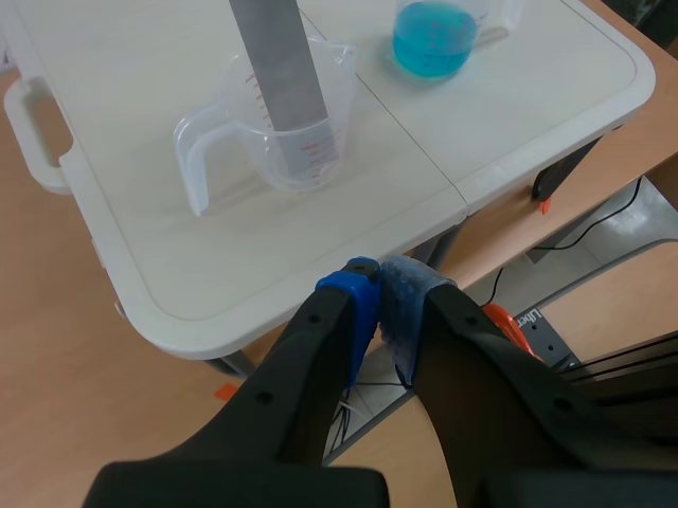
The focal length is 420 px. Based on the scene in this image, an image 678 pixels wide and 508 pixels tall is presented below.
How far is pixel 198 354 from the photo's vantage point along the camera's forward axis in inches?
11.64

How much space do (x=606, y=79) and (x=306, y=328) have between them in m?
0.451

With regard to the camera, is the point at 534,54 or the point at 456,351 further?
the point at 534,54

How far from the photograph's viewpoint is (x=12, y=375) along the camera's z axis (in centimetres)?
48.3

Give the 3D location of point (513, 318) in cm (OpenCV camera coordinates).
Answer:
(21.1, 6.9, 51.4)

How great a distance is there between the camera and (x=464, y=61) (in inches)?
15.51

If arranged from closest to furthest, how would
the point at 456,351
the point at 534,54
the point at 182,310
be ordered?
1. the point at 456,351
2. the point at 182,310
3. the point at 534,54

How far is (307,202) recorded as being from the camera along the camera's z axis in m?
0.340

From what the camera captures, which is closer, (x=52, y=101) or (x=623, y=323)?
(x=52, y=101)

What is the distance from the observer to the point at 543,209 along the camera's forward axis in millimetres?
588

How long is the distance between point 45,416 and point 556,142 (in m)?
0.610

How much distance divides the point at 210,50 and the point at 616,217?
4.503 feet

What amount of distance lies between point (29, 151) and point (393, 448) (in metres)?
0.458

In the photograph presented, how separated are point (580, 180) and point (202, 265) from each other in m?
0.561

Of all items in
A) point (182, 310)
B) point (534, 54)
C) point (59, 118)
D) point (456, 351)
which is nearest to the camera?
point (456, 351)

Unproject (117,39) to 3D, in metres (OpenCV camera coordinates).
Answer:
(-0.223, -0.221, 0.407)

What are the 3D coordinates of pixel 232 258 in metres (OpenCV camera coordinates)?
(-0.084, -0.003, 0.319)

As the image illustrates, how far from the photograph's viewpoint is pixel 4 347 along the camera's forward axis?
1.624 ft

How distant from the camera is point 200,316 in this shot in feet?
0.982

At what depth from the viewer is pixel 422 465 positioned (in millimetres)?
450

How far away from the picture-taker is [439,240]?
41.5 centimetres
